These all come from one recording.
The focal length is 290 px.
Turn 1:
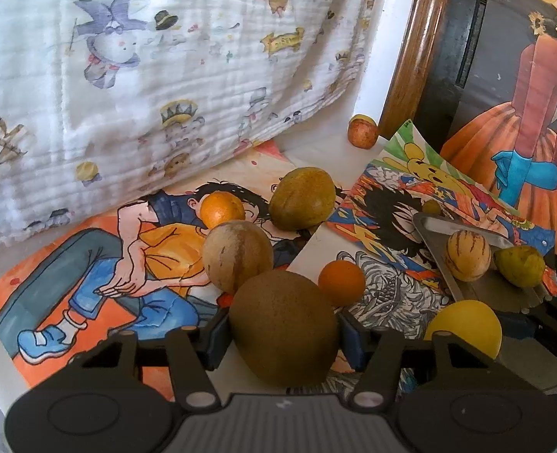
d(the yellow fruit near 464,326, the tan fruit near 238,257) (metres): 0.14
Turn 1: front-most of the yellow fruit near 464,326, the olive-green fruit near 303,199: yellow fruit
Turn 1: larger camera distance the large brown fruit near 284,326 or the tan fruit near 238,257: tan fruit
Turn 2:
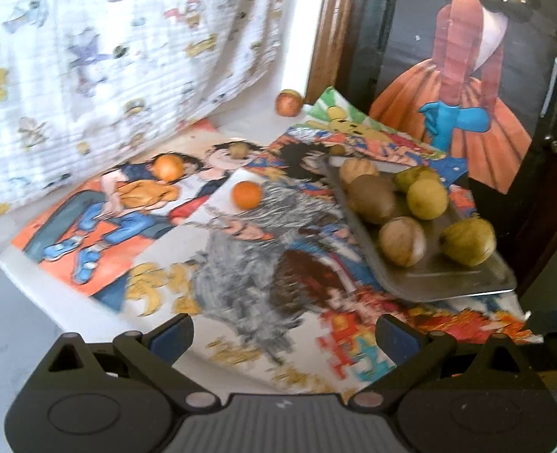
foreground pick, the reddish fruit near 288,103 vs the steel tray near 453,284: steel tray
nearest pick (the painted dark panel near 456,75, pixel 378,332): pixel 378,332
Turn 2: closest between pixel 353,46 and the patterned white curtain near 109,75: patterned white curtain near 109,75
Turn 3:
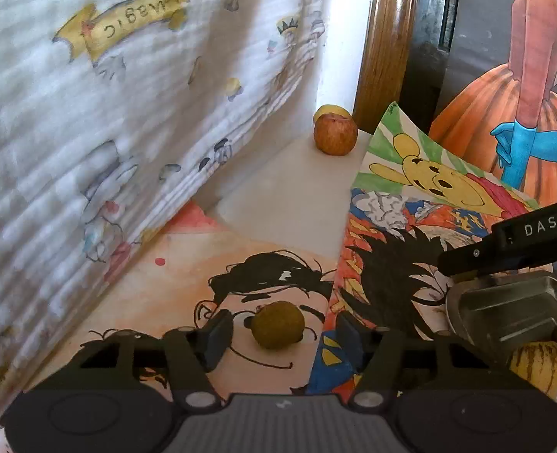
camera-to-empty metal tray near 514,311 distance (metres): 0.18
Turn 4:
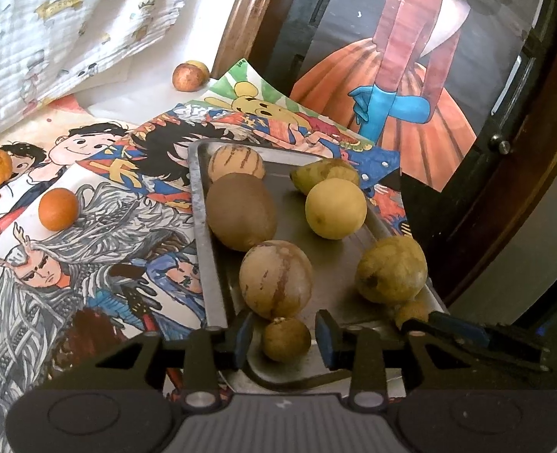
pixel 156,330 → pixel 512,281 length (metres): 0.86
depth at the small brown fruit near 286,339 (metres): 0.14
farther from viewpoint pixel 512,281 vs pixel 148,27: pixel 512,281
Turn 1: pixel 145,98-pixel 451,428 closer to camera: pixel 451,428
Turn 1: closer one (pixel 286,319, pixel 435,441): pixel 435,441
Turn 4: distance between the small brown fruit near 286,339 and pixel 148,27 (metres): 0.48
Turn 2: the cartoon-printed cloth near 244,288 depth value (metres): 0.20
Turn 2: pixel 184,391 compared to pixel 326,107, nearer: pixel 184,391
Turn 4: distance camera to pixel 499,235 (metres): 0.67
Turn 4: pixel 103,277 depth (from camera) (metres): 0.15
